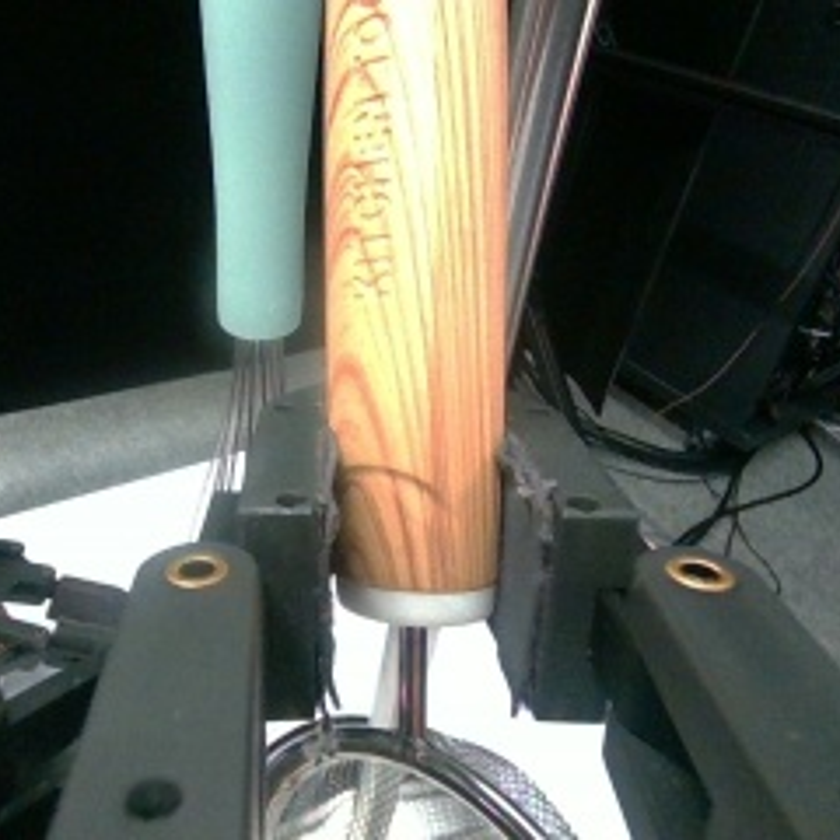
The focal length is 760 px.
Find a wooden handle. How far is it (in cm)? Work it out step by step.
Location: (414, 50)
Edges: (327, 311), (502, 311)
Apparent size = 502 - 327 = 175 px
True size ≈ 2.1 cm
Distance = focal length × true size / apparent size = 760 × 2.1 / 175 = 9.1 cm
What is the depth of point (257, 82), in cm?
15.4
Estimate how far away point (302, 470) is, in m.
0.084
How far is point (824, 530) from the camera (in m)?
1.511
